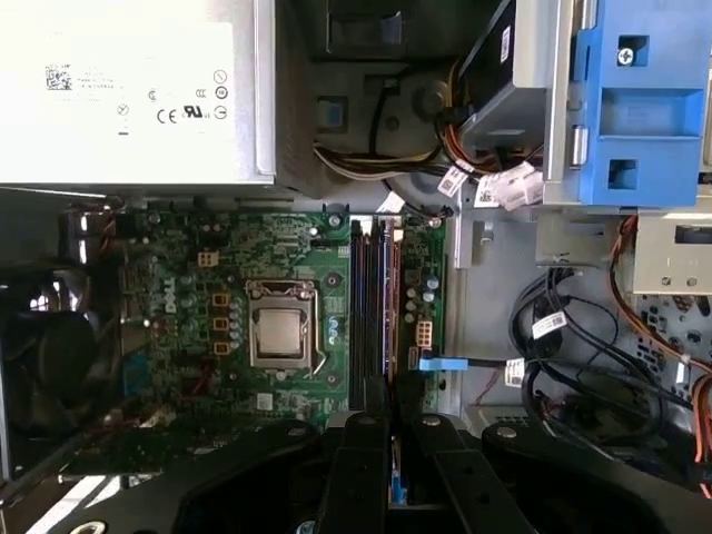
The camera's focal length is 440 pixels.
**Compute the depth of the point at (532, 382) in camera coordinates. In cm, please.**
29.5 centimetres

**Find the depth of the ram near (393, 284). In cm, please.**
30.6 centimetres

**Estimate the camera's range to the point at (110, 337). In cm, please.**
27.1 centimetres

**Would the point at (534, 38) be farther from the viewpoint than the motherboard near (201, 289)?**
No

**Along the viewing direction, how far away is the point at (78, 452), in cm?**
28.9 centimetres

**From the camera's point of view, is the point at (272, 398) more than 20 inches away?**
No

